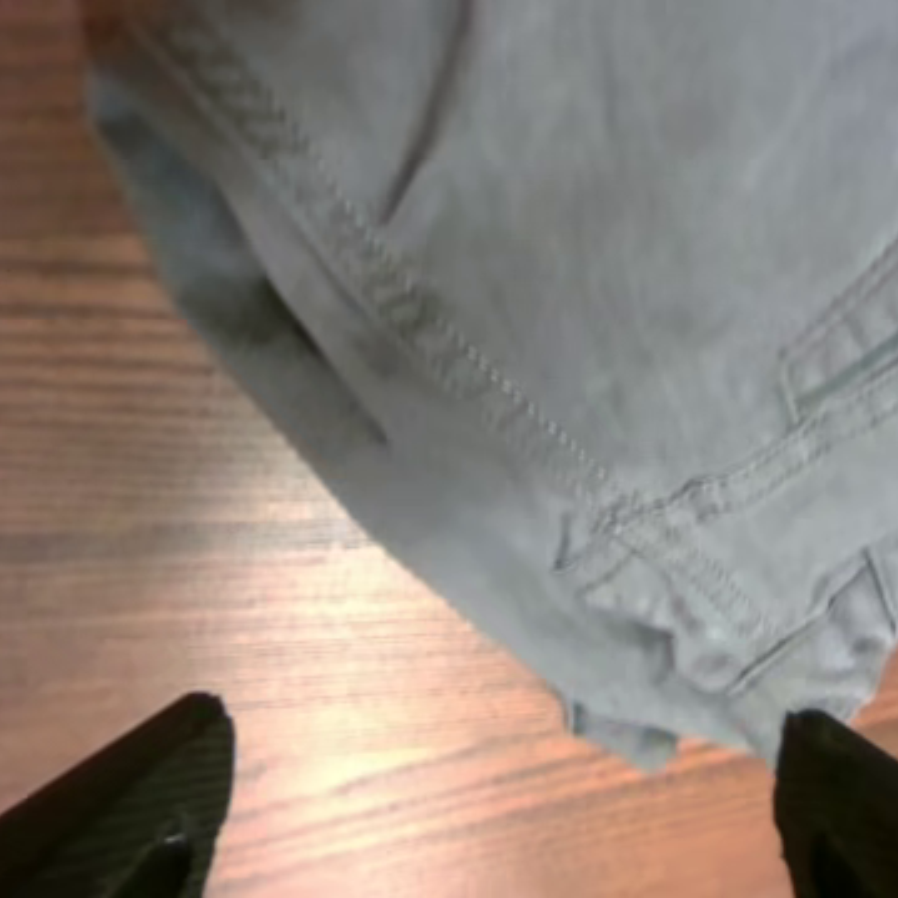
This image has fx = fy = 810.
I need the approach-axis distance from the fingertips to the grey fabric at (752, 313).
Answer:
Roughly 5 inches.
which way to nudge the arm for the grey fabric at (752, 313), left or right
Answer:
That's right.
